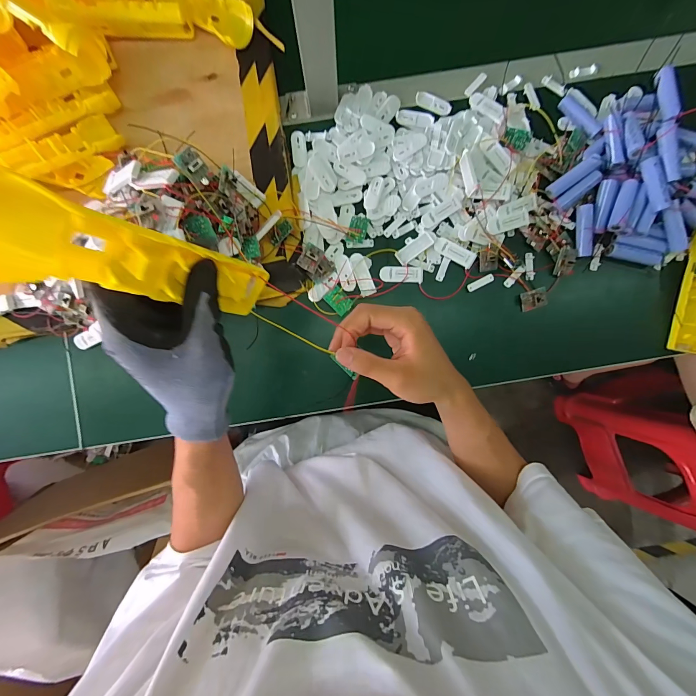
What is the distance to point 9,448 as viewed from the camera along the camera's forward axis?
1.507ft

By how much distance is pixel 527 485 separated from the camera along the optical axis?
0.34 m

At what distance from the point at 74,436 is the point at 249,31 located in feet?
1.91

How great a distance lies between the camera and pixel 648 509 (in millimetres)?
951

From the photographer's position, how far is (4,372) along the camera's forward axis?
45.5 centimetres

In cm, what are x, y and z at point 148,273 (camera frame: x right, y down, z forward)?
(-12.6, -4.7, 20.2)

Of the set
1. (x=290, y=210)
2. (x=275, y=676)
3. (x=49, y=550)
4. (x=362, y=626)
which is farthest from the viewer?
(x=49, y=550)

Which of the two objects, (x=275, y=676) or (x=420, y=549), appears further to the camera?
(x=420, y=549)

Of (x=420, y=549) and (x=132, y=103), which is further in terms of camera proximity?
(x=132, y=103)

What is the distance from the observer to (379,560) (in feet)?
0.92

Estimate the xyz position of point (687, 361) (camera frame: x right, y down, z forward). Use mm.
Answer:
(706, 27, 666)

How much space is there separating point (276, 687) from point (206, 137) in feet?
1.76

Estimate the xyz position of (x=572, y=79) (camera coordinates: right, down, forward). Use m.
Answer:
(0.299, -0.357, 0.426)

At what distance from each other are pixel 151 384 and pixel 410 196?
37.6 cm

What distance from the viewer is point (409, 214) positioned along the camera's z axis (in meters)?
0.43

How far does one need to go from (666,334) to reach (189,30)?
0.74 meters

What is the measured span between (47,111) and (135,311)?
394 millimetres

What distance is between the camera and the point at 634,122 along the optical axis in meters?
0.39

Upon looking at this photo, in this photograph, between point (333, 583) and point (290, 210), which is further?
point (290, 210)

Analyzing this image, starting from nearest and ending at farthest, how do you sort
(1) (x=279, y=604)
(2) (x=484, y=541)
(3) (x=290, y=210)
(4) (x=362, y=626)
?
(4) (x=362, y=626)
(1) (x=279, y=604)
(2) (x=484, y=541)
(3) (x=290, y=210)

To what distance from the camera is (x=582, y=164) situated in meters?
0.40

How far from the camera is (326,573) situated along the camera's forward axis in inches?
10.99

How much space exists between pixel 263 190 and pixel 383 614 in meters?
0.47
